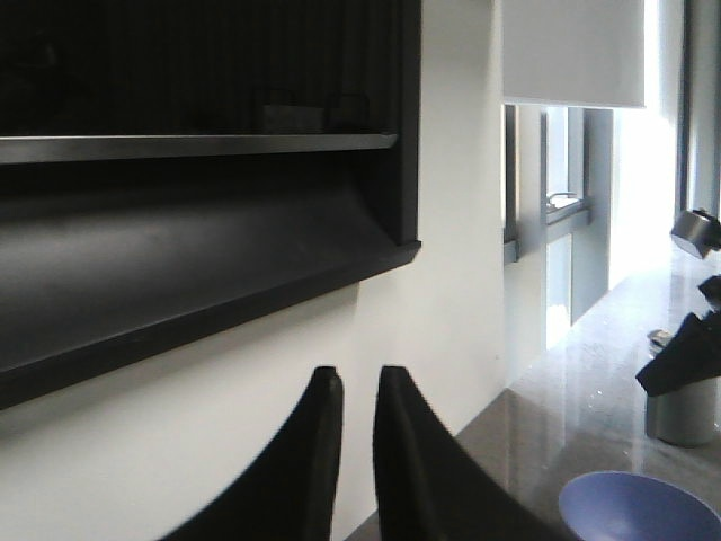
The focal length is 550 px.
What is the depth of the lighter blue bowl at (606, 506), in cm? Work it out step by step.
Physical size ~ 13.8 cm
Edge pixels: (559, 506), (706, 506)
Size in the image = 706 - 559 = 147 px
Depth = focal length * physical size / size in the image = 550 * 13.8 / 147 = 51.6 cm
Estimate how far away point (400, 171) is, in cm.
52.3
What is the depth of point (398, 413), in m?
0.091
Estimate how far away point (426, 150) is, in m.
0.695
